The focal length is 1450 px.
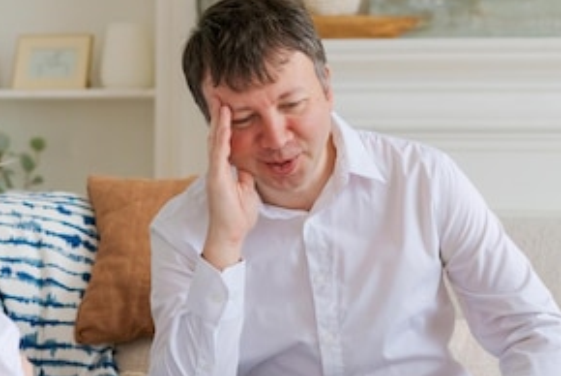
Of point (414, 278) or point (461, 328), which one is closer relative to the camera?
point (414, 278)

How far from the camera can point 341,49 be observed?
382 cm

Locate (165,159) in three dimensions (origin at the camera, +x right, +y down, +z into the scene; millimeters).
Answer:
(-334, -82, 4224)

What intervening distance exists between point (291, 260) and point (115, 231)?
623 millimetres

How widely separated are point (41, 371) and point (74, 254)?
0.23m

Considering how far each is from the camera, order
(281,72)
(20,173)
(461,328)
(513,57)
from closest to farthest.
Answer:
1. (281,72)
2. (461,328)
3. (513,57)
4. (20,173)

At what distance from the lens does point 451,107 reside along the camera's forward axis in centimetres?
381

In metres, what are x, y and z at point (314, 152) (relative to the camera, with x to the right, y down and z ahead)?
(0.05, -0.05, 2.10)

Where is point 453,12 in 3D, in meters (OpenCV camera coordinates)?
(0.47, -0.47, 3.90)

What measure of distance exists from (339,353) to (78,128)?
2.56 metres

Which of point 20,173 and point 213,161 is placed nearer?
point 213,161

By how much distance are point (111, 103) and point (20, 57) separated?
1.02 feet

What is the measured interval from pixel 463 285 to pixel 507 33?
6.03 ft

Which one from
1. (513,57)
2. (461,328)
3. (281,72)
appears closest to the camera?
(281,72)

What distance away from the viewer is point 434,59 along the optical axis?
378 cm

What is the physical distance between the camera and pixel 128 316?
261 centimetres

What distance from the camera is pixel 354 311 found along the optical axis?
215 cm

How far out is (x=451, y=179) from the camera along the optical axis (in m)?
2.16

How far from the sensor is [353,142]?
216 centimetres

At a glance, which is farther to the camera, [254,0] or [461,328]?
[461,328]

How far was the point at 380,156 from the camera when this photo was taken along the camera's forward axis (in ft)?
7.22

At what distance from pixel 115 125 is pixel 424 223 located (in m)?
2.50

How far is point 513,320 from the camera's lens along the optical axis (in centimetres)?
210
